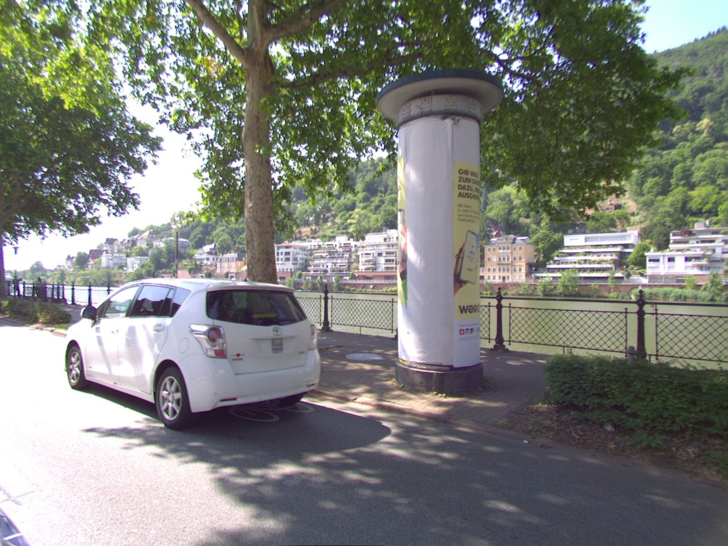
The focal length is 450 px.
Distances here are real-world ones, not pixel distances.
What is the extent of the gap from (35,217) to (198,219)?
3363 centimetres

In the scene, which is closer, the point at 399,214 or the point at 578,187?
the point at 399,214

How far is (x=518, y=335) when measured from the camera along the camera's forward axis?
9.44 m

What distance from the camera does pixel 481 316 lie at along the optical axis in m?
6.59

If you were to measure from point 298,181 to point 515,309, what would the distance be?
7.81 metres

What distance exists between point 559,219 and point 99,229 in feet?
128

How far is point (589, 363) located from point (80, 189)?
36.9 m

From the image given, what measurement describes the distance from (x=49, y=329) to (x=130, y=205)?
17618 mm

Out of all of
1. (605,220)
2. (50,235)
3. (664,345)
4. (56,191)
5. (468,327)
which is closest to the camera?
(468,327)

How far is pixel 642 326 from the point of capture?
806 centimetres

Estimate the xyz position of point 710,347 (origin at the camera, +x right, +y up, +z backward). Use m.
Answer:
(5.44, -1.14, -7.53)

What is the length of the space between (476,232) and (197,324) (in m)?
3.98

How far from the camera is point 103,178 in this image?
29.4 m

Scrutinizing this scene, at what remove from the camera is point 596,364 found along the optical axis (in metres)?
8.55

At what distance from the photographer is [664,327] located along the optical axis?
26.1 feet

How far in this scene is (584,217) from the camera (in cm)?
1160

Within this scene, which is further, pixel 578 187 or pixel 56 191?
pixel 56 191

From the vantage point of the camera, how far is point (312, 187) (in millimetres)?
14554

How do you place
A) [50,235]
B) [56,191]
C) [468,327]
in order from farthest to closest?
1. [50,235]
2. [56,191]
3. [468,327]

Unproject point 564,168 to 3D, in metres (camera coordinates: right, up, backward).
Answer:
(4.68, 2.37, -10.93)

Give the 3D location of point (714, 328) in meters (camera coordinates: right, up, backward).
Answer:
(5.50, -0.86, -7.53)

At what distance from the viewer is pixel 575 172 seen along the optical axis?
10749mm
